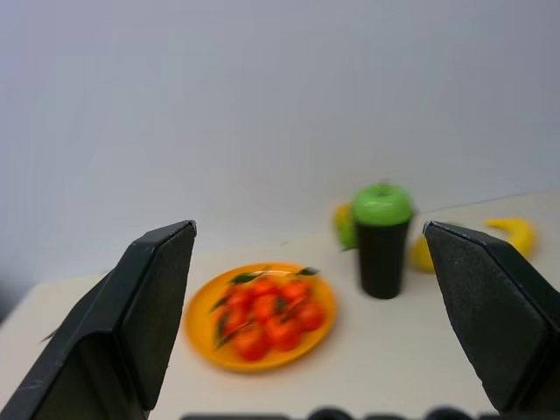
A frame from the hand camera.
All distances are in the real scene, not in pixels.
Can you measure the spot at pixel (509, 228) to the spot at pixel (449, 293)? 54.9 cm
Distance of the spot at pixel (485, 328) from the lens? 7.5 cm
Report the point-to-point distance between the spot at pixel (350, 308) and the spot at pixel (466, 266). 38.9 cm
Is distance camera to the spot at pixel (509, 228) smaller than 24 cm? Yes or no? No
What's the distance from my viewpoint to the spot at pixel (449, 293)? 9.0 cm
Depth order question: does the spot at pixel (350, 308) come after the spot at pixel (105, 289) going away from the camera? Yes or no? Yes
what is distance of the spot at pixel (466, 266) to the camera 8.2 cm
Camera distance of the spot at pixel (115, 306)? 6.2 cm
